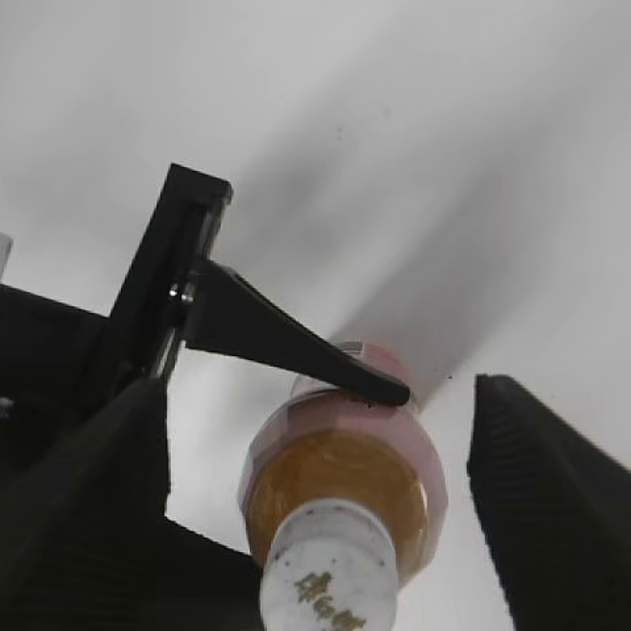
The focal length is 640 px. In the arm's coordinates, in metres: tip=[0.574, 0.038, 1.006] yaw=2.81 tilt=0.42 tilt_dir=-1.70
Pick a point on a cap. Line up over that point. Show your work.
Cap: at (331, 579)
Going straight down, the gripper lands at: (341, 369)
Error right in the picture ≈ 0.000 m
Error up in the picture ≈ -0.042 m
Picture right, in the arm's axes = (cos(yaw), sin(yaw)) = (cos(2.81), sin(2.81)) = (-0.946, 0.326)
Picture up, in the arm's axes = (-sin(yaw), cos(yaw)) = (-0.326, -0.946)
Move = error right × picture right + error up × picture up = 0.000 × (-0.946, 0.326) + (-0.042) × (-0.326, -0.946) = (0.014, 0.040) m
New position = tip + move = (0.574, 0.038) + (0.014, 0.040) = (0.588, 0.078) m
Length of the move = √(0.014² + 0.040²) = 0.042 m
Lined up already (within 0.02 m)? 0.042 ≥ 0.02, so no
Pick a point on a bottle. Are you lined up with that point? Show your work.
Bottle: at (345, 475)
Going straight down, the gripper lands at: (341, 369)
Error right in the picture ≈ 0.002 m
Error up in the picture ≈ -0.027 m
Picture right, in the arm's axes = (cos(yaw), sin(yaw)) = (cos(2.81), sin(2.81)) = (-0.946, 0.326)
Picture up, in the arm's axes = (-sin(yaw), cos(yaw)) = (-0.326, -0.946)
Move = error right × picture right + error up × picture up = 0.002 × (-0.946, 0.326) + (-0.027) × (-0.326, -0.946) = (0.007, 0.026) m
New position = tip + move = (0.574, 0.038) + (0.007, 0.026) = (0.581, 0.064) m
Length of the move = √(0.007² + 0.026²) = 0.027 m
Lined up (within 0.02 m)? 0.027 ≥ 0.02, so no
